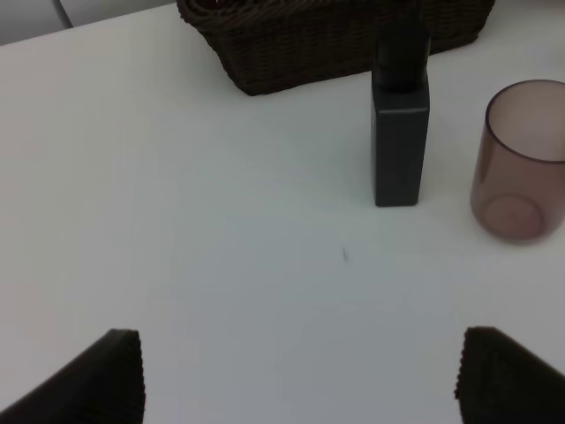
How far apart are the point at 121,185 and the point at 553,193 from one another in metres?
0.334

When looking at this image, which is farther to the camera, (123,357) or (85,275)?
(85,275)

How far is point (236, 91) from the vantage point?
20.56 inches

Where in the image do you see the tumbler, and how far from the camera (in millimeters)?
[520,162], 316 millimeters

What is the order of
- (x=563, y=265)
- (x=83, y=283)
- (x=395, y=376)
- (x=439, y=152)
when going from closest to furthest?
(x=395, y=376) → (x=563, y=265) → (x=83, y=283) → (x=439, y=152)

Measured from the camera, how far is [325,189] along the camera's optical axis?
44.3 cm

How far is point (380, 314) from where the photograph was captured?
0.375 metres

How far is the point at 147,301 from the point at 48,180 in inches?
6.43

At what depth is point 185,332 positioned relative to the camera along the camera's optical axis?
1.256 ft

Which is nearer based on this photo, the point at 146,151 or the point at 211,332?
the point at 211,332

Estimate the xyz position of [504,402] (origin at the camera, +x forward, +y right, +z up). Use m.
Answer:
(0.097, 0.040, -0.035)

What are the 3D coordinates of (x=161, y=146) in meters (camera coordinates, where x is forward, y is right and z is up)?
(0.491, -0.110, 0.057)

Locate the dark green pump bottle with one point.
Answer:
[402,132]

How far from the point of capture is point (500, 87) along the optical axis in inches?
19.24

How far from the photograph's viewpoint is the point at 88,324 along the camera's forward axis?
1.296ft

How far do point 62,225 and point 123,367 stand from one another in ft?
1.252

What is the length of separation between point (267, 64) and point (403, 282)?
22.9 cm

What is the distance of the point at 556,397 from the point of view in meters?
0.085

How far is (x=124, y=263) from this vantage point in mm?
422
